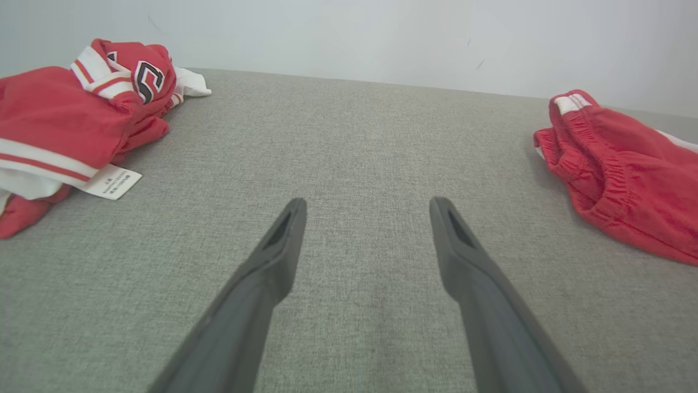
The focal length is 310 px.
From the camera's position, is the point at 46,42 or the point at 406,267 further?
the point at 46,42

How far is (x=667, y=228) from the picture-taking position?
0.621ft

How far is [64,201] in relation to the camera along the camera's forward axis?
8.14 inches

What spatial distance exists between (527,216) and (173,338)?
9.12 inches

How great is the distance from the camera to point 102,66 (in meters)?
0.235

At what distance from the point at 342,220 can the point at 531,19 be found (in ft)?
1.849

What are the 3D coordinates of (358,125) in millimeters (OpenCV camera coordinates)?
(11, -68, 296)

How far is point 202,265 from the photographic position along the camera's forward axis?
0.579 ft

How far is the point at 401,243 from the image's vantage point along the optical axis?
0.191m

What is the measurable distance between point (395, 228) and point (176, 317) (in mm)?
132

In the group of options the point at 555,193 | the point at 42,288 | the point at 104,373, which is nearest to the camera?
the point at 104,373

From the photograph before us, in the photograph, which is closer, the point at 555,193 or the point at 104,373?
the point at 104,373

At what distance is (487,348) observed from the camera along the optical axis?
6.3cm

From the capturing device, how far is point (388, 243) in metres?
0.190

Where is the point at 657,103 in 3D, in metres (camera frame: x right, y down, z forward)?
(0.663, -0.201, 0.591)

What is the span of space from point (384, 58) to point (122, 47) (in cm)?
41.9

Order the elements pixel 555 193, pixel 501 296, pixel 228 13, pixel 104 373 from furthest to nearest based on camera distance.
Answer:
pixel 228 13 > pixel 555 193 > pixel 104 373 > pixel 501 296

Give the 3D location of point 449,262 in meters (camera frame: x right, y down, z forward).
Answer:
(0.028, 0.018, 0.083)

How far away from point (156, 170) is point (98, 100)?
0.192ft

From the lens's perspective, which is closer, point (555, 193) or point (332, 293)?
point (332, 293)

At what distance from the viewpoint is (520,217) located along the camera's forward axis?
0.695 feet

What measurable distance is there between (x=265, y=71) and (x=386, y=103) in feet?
1.100

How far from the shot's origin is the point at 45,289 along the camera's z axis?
0.163 m
